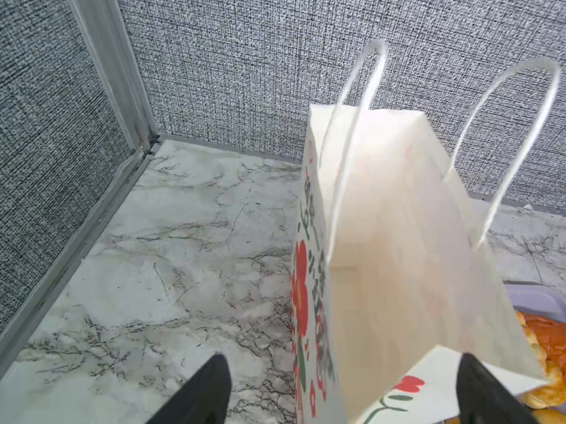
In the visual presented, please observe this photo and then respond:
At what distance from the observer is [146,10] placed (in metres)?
0.481

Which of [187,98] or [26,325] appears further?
[187,98]

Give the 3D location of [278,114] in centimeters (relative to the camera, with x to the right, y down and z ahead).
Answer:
(-0.2, -17.4, 56.3)

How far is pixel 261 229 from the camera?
494 mm

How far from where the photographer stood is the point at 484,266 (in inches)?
6.45

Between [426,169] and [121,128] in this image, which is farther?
[121,128]

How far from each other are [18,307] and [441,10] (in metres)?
0.699

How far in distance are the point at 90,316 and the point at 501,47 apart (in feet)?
2.195

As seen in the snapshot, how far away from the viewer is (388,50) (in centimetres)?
43.7

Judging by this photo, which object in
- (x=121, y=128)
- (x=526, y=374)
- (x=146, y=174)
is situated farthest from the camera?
(x=121, y=128)

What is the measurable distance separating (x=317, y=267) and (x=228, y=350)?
0.819 feet

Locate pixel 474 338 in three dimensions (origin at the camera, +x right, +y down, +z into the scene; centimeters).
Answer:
(11.7, 7.3, 16.1)

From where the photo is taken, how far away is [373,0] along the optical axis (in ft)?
1.292

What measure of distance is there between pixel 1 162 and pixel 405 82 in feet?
1.826

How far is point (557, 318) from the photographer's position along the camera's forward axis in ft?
1.316

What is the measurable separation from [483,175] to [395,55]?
0.317 meters

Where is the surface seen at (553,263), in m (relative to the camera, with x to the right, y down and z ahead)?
(0.507, 0.092, 0.463)

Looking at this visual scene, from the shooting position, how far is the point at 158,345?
39.3 centimetres

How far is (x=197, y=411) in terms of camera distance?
0.081 metres

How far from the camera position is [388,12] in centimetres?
39.9

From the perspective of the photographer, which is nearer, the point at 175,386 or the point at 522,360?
the point at 522,360

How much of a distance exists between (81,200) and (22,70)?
19.1 centimetres

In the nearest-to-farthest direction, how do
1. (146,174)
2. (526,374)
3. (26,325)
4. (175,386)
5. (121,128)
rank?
(526,374) < (175,386) < (26,325) < (146,174) < (121,128)
